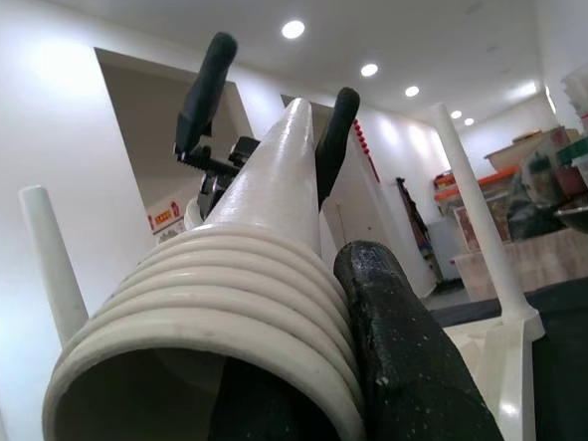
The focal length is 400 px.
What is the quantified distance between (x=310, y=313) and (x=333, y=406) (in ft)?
0.046

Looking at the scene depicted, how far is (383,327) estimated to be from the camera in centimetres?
6.4

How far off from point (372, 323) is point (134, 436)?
45mm

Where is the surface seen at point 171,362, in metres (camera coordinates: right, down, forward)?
(-0.024, 0.028, 0.080)

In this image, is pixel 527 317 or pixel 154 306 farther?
pixel 527 317

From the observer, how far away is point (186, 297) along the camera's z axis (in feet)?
0.220

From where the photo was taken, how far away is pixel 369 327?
0.065 meters

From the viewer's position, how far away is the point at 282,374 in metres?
0.061

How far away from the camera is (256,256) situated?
0.067 metres

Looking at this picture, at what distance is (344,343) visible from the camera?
65mm

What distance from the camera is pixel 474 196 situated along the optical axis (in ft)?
2.259

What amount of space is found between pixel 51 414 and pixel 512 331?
710mm

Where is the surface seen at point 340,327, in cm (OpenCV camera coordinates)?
(0.8, 1.8, 6.6)

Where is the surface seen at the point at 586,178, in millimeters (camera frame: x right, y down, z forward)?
(808, -115, 1105)

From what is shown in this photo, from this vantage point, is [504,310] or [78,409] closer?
[78,409]

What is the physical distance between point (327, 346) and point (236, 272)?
0.063ft

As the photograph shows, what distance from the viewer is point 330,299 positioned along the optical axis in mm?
69

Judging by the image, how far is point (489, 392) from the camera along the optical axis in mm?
496

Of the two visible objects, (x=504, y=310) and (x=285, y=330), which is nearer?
(x=285, y=330)
